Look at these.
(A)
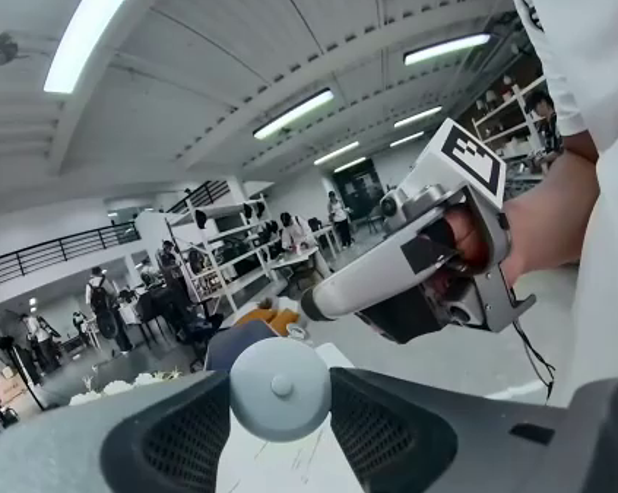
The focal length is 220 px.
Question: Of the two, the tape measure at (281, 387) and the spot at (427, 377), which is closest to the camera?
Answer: The tape measure at (281, 387)

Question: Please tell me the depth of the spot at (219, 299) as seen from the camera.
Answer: Approx. 2.89 meters

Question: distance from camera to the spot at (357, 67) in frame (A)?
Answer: Approx. 2.70 meters

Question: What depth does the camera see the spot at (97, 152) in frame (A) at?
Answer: Approx. 1.79 meters

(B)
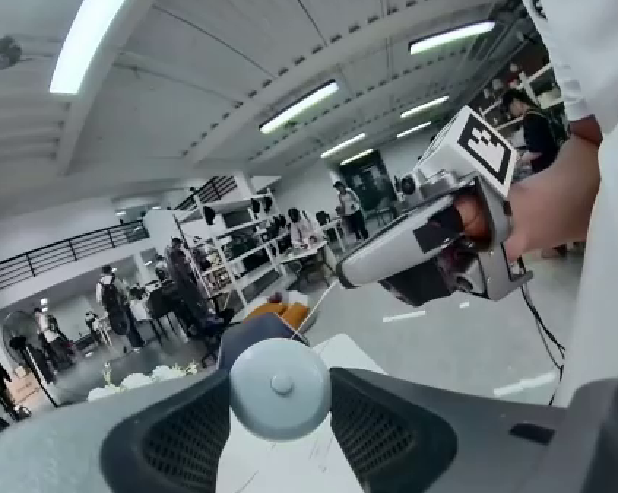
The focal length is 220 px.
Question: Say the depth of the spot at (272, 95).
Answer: Approx. 2.52 meters

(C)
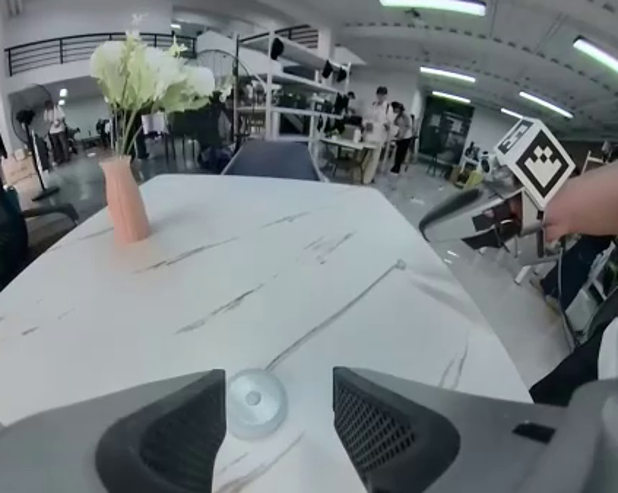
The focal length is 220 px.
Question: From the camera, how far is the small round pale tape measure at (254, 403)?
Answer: Approx. 0.14 meters

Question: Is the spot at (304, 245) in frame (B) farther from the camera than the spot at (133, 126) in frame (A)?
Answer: Yes

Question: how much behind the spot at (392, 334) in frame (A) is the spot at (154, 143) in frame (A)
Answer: Approx. 2.20 meters

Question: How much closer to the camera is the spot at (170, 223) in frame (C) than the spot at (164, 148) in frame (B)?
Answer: 2.25 meters

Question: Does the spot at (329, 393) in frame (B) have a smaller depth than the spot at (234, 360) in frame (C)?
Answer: Yes

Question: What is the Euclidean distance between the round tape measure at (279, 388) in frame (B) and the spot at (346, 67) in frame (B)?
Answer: Approx. 3.78 meters

